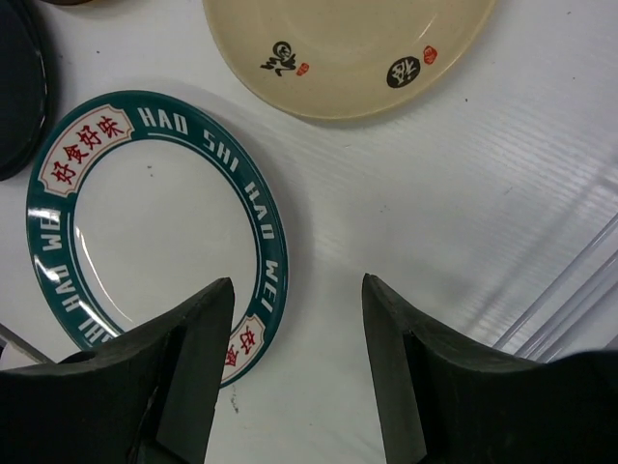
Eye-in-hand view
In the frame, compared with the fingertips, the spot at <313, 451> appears lower.
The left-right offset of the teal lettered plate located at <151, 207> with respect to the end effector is 10.4 cm to the left.
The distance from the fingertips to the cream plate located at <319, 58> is 12.7 cm.
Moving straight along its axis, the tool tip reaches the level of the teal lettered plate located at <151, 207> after 10.1 cm.
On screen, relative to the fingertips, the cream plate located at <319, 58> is higher.
